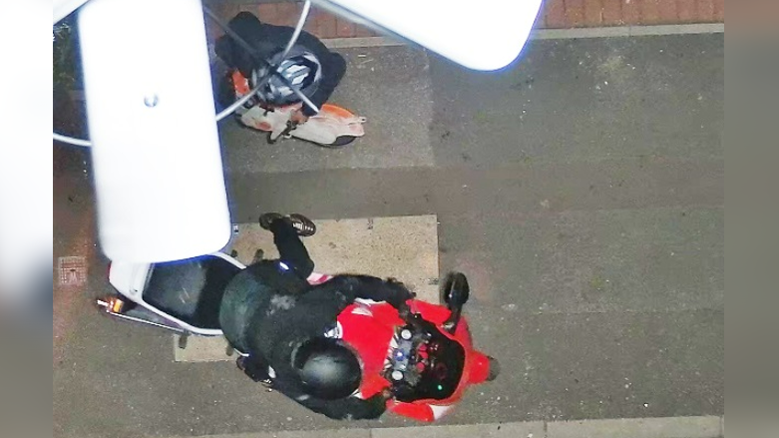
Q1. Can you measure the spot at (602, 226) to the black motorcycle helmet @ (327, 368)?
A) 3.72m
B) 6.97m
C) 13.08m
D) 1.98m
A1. D

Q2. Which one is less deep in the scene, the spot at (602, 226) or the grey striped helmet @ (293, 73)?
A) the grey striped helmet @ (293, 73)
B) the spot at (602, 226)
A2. A

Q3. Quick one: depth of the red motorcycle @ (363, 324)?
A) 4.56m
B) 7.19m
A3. A

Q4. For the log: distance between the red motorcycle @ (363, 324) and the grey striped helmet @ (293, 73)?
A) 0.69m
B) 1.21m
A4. B

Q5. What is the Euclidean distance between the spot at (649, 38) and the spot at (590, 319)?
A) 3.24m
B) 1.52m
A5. B

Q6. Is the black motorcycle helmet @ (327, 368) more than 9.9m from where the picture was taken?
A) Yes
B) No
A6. B

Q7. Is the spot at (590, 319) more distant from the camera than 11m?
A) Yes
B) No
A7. B

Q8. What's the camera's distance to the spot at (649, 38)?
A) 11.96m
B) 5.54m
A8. B

